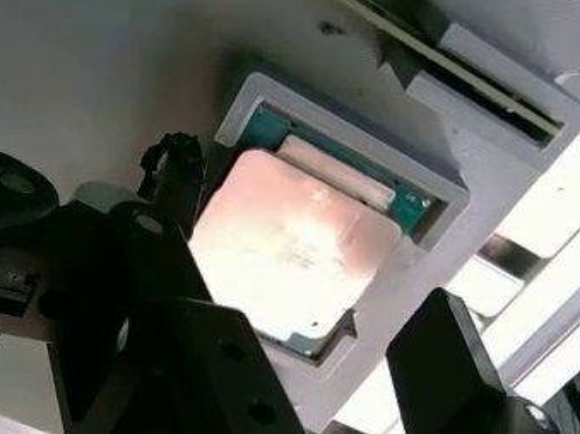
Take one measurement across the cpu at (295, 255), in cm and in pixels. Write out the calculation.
Real span ≈ 4.4 cm
Opposite edges: (211, 198), (358, 298)
Apparent span = sqrt((358 - 211)^2 + (298 - 198)^2) = 178 px
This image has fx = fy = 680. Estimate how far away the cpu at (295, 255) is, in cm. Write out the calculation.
Distance = focal length * real span / apparent span = 680 * 4.4 / 178 = 16.8 cm
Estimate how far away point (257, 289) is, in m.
0.17
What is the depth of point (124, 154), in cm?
16.2
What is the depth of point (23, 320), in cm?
10.7
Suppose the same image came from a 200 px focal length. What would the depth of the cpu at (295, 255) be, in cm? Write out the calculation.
Distance = focal length * real span / apparent span = 200 * 4.4 / 178 = 4.9 cm
